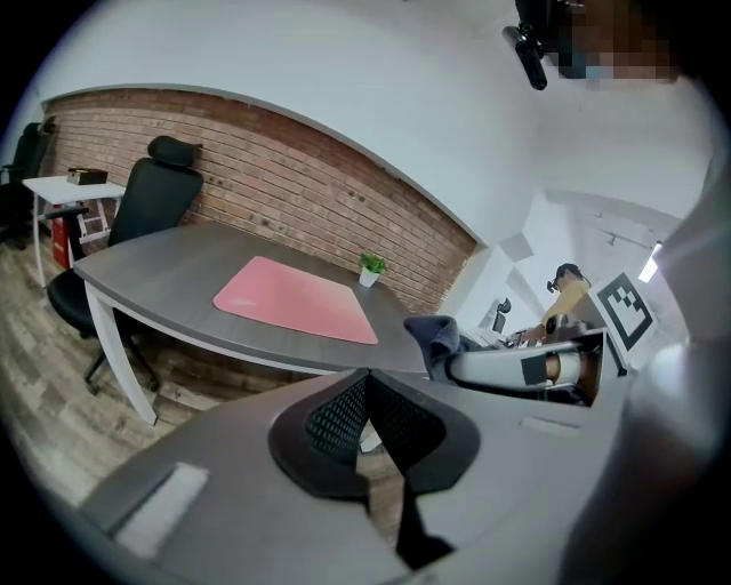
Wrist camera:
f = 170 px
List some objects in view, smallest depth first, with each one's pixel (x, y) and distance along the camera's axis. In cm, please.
dark gray cloth: [439, 338], 11.7 cm
pink desk mat: [268, 291], 45.5 cm
potted green plant: [372, 265], 95.8 cm
white desk: [486, 336], 113.5 cm
black office chair: [499, 322], 167.5 cm

